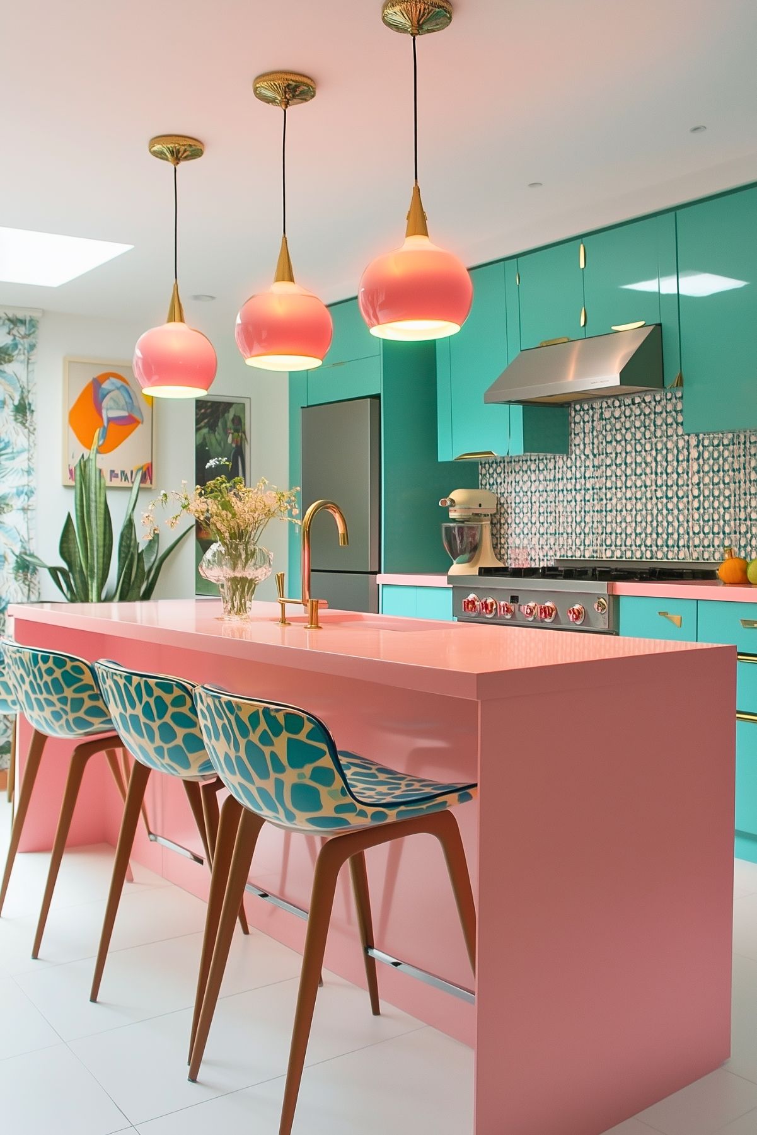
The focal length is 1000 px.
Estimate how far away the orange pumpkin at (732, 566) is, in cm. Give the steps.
Edge pixels: (732, 547), (732, 585)
Physical span ≈ 14.4 cm
Span in the image = 585 - 547 = 38 px
Distance from the camera = focal length × physical span / span in the image = 1000 × 14.4 / 38 = 378.9 cm
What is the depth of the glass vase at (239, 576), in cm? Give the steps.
Edge pixels: (235, 544), (235, 619)
Physical span ≈ 22.5 cm
Span in the image = 619 - 544 = 75 px
Distance from the camera = focal length × physical span / span in the image = 1000 × 22.5 / 75 = 300.0 cm
